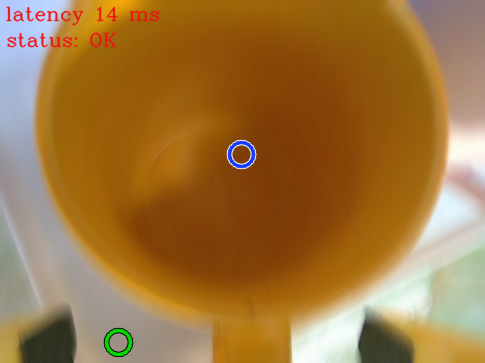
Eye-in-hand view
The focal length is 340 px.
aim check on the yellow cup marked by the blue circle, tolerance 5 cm Yes
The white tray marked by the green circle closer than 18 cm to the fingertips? Yes
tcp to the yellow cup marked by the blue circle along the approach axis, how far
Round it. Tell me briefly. About 7 cm.
